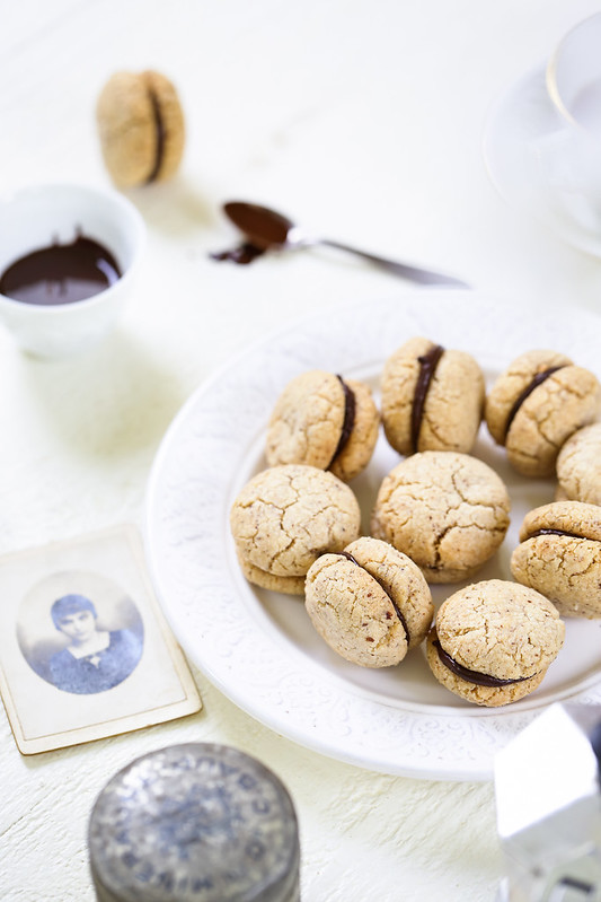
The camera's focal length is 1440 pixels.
Query: The cookie on table near [494, 641] vs the spoon handle, which is nearer the lens?
Result: The cookie on table
Query: How much jaw opening does the cookie on table near [494, 641] require?
Result: ~1.6 inches
